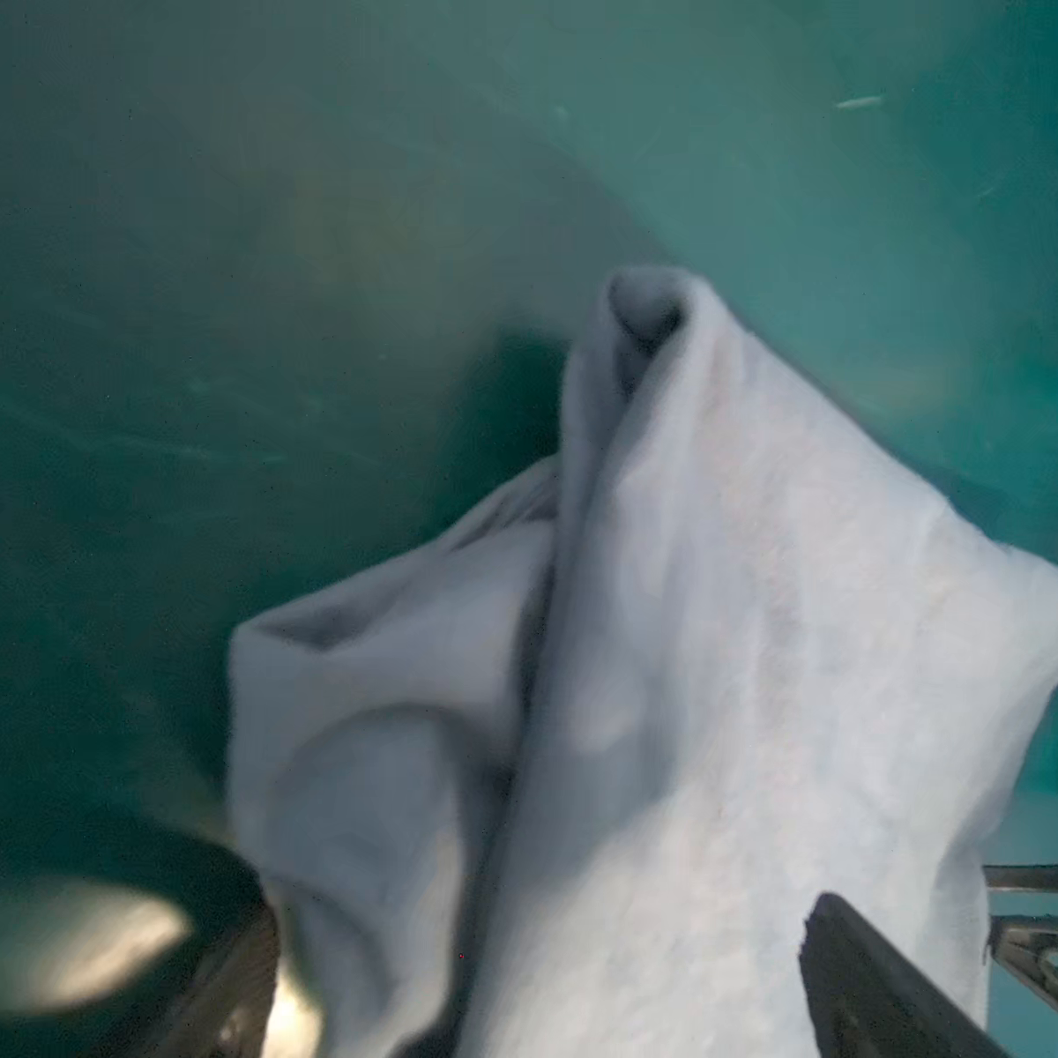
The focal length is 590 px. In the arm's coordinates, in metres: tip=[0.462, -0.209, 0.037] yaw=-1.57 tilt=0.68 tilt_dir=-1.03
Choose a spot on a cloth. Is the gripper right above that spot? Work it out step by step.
Cloth: at (780, 655)
Going straight down, the gripper lands at: (534, 897)
Offset right in the image ≈ 0.067 m
Offset up in the image ≈ 0.025 m
Image right, in the arm's axes = (cos(yaw), sin(yaw)) = (cos(-1.57), sin(-1.57)) = (0.001, -1.000)
Image up, in the arm's axes = (-sin(yaw), cos(yaw)) = (1.000, 0.001)
Move = offset right × image right + offset up × image up = 0.067 × (0.001, -1.000) + 0.025 × (1.000, 0.001) = (0.025, -0.067) m
Target = tip + move = (0.462, -0.209) + (0.025, -0.067) = (0.487, -0.276) m
Length of the move = √(0.025² + (-0.067)²) = 0.072 m
Lined up (within 0.02 m)? 0.072 ≥ 0.02, so no
